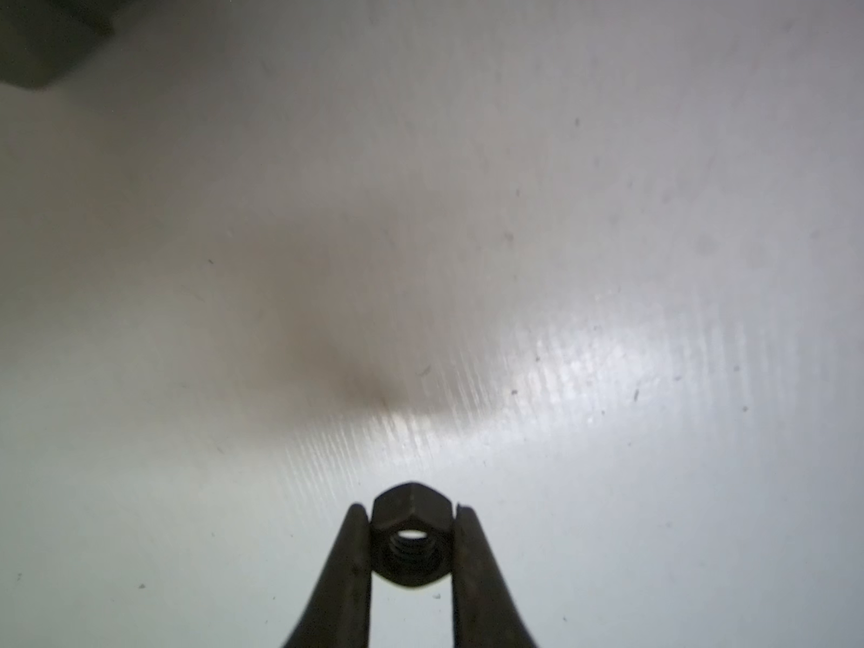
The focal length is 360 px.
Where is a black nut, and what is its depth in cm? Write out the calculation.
Pixel: (412, 514)
Endpoints: (371, 534), (452, 534)
Size in pixels = 452 - 371 = 81 px
Real size ≈ 1.9 cm
Distance = focal length · real size / size in pixels = 360 · 1.9 / 81 = 8.4 cm
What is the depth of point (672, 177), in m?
0.101
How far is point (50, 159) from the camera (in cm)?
10.9
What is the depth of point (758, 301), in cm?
10.9
